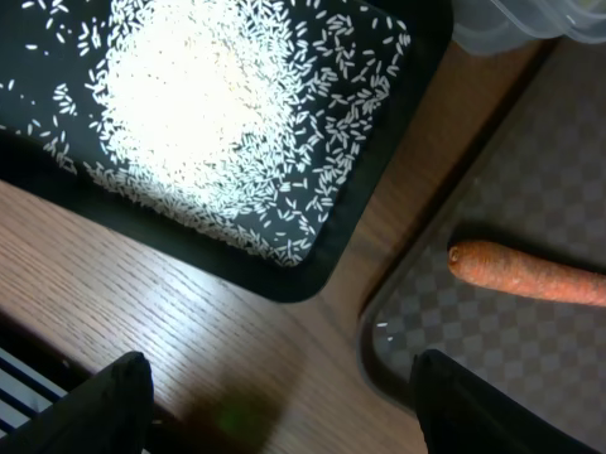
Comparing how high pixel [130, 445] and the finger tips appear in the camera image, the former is lower.
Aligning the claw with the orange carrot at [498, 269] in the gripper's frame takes 0.129 m to the right and 0.055 m down.
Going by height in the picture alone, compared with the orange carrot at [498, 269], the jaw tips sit lower.
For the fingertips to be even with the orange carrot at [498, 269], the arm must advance 0.134 m.
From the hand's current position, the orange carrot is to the right.
